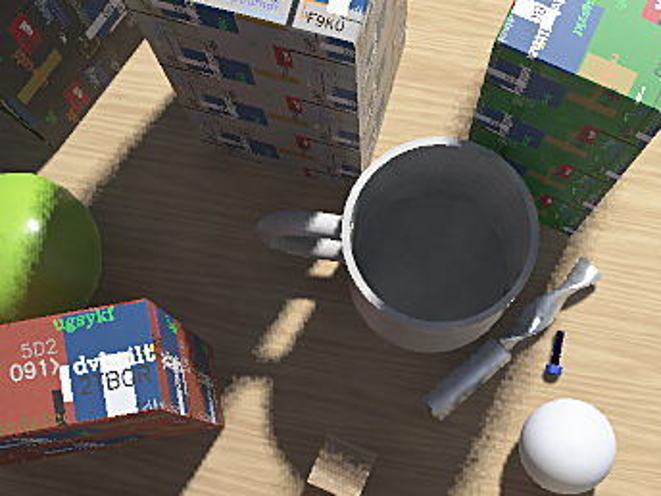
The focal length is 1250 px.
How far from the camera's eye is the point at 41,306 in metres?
0.513

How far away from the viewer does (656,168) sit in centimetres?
56.8

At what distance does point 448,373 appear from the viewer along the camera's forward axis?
1.824 ft

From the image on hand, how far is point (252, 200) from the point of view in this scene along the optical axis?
57.3cm
